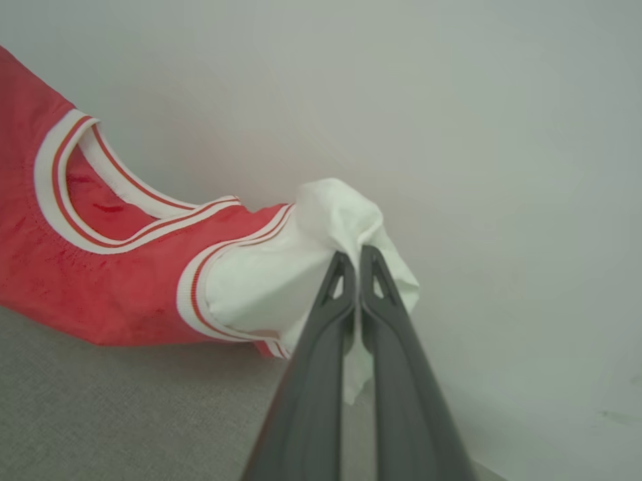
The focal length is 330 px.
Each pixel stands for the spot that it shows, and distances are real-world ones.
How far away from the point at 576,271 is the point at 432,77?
235mm

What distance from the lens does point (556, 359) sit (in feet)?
1.187

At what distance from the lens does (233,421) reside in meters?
0.282

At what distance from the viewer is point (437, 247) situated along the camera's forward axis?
0.343m

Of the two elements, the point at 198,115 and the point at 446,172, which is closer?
the point at 446,172

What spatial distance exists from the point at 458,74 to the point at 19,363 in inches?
16.08

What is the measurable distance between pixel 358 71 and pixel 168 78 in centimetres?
21.2

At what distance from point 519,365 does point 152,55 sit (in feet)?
1.821

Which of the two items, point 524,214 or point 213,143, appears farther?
point 213,143

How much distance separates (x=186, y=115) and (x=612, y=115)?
1.330 feet

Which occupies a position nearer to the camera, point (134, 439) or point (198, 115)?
point (134, 439)

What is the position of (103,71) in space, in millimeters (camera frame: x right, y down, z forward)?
(-249, -194, 388)

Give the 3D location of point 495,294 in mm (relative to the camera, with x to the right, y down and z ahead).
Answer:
(195, 60, 345)

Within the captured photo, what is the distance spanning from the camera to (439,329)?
0.406 metres

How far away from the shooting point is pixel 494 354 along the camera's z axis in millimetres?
393

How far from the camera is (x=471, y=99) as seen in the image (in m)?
0.255

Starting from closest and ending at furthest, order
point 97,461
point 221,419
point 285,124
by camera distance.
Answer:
point 97,461 < point 221,419 < point 285,124

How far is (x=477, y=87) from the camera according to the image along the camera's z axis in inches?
9.78

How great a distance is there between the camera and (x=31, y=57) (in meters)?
0.420

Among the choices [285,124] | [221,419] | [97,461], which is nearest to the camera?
[97,461]

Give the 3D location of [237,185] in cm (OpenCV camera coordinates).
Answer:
(-9.9, -6.7, 40.3)

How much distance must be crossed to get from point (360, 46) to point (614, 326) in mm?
381

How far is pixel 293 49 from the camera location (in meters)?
0.290
